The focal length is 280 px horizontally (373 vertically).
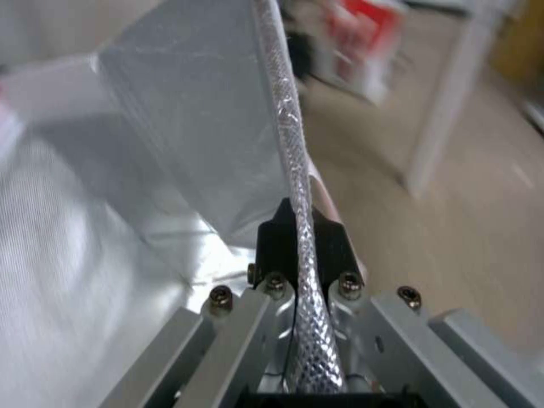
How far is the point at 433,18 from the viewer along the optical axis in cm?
222.7

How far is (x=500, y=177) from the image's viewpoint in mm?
890

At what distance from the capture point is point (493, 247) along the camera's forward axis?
0.693 m

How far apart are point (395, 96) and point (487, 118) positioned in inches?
14.76

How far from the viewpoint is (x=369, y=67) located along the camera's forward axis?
1.132m

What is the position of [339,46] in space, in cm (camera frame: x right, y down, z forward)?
(27.6, -50.1, 114.8)

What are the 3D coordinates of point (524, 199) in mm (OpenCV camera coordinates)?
(758, -16, 824)

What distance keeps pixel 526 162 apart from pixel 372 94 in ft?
1.891

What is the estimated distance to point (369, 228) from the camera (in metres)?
0.707

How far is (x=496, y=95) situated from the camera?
1.321 m

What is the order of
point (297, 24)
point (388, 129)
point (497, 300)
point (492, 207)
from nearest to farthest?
point (497, 300), point (492, 207), point (388, 129), point (297, 24)

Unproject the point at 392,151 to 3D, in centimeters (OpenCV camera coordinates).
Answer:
(41.4, -14.3, 95.1)

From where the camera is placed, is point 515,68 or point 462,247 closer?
point 462,247

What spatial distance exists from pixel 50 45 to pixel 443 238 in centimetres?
130.1

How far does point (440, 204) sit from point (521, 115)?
2.621 ft

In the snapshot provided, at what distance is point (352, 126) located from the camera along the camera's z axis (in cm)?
103.4

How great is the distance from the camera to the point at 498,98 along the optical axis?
1.302 metres

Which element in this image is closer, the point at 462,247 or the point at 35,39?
the point at 462,247

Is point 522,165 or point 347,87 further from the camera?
point 347,87

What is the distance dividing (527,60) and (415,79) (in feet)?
2.086

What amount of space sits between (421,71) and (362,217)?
1062 mm

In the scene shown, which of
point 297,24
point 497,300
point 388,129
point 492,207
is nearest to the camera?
point 497,300

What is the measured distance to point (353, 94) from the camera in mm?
1210
